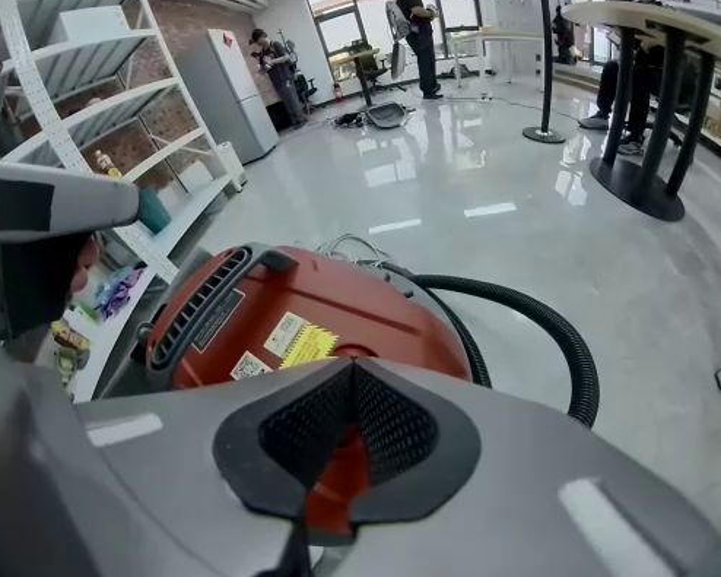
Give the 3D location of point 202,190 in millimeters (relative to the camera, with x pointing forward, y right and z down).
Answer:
(1389, -1251, -730)

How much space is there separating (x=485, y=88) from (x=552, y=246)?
9.982 feet

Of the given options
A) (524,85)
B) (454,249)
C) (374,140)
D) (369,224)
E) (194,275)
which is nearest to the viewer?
(194,275)

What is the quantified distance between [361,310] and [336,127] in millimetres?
2615

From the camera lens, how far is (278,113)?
2798mm

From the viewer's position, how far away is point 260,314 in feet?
0.521

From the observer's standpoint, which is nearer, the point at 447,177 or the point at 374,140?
the point at 447,177

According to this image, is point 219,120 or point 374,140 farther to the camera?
point 219,120

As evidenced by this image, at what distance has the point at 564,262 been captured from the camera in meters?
0.510

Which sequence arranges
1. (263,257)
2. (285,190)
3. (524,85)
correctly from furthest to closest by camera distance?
(524,85) → (285,190) → (263,257)

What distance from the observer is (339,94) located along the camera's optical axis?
3365mm

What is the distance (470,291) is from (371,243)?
41.5 cm

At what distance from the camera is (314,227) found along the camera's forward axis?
0.935m

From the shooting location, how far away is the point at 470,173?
0.877 m

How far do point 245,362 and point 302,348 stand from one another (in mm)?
43

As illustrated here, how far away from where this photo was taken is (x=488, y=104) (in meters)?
1.499

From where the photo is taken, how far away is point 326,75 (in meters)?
3.140

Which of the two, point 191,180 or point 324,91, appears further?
point 324,91

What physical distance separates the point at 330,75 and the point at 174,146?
408.0 cm

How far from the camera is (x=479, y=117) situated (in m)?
1.308

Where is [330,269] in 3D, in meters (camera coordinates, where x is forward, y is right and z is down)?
(0.178, -0.025, -0.015)

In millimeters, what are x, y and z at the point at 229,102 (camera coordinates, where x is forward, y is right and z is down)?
(1502, -1304, -1772)

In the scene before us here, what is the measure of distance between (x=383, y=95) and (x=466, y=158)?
319.7 centimetres
